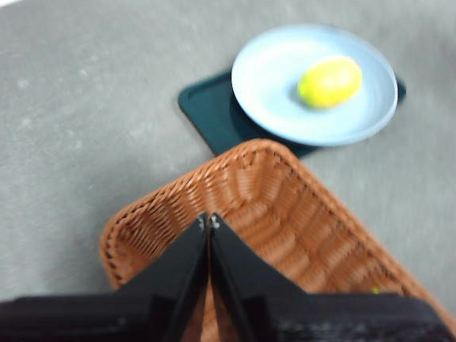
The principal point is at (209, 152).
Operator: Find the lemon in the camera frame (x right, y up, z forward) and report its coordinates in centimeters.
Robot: (14.5, 8.7, 41.4)
